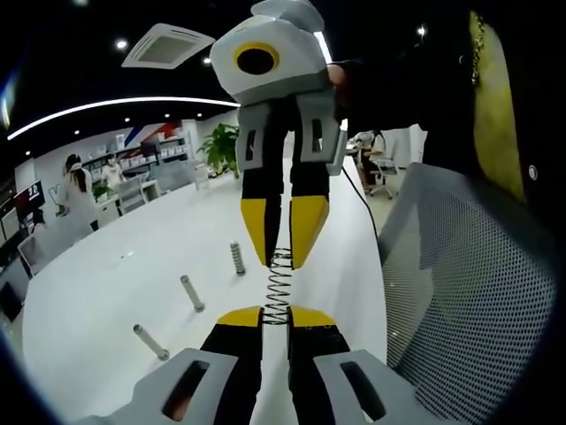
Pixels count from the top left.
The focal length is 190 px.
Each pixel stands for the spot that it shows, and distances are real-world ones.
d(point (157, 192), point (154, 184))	8.5 inches
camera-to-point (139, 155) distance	148.6 inches
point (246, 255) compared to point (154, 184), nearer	point (246, 255)
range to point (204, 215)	23.1 inches
